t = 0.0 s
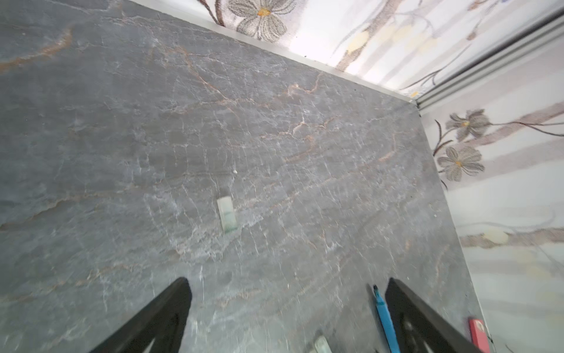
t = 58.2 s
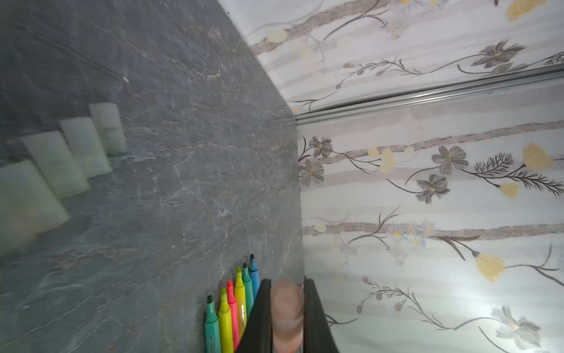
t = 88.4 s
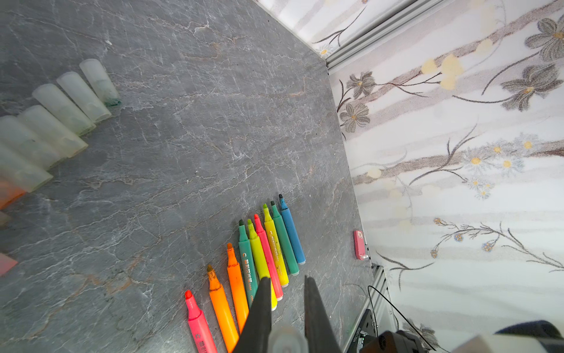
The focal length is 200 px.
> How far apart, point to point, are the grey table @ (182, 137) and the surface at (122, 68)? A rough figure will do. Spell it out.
Eight centimetres
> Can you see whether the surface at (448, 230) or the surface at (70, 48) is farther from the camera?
The surface at (448, 230)
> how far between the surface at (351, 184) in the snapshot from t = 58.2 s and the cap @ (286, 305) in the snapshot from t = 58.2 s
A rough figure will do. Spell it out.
Seventy-two centimetres
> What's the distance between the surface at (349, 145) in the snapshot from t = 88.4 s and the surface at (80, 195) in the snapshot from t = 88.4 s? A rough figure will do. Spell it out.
Seventy-one centimetres
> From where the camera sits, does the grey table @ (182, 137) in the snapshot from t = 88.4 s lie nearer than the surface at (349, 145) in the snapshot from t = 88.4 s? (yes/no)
Yes
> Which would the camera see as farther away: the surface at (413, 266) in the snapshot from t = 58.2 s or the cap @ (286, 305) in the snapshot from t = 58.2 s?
The surface at (413, 266) in the snapshot from t = 58.2 s
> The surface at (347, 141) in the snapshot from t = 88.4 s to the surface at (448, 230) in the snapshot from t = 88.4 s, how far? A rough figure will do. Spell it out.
Forty-one centimetres
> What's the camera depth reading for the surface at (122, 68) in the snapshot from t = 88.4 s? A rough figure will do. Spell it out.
Twenty centimetres
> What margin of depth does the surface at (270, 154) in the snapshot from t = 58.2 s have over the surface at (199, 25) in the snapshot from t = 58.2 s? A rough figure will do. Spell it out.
Twenty-one centimetres
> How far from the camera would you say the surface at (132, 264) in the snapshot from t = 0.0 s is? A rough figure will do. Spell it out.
Seventeen centimetres
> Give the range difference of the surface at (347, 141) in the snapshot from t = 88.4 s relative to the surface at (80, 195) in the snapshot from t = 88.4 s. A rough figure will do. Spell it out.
Fifty-nine centimetres
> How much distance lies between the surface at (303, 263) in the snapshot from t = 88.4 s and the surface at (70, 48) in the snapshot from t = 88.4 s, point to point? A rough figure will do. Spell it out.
Thirty-nine centimetres
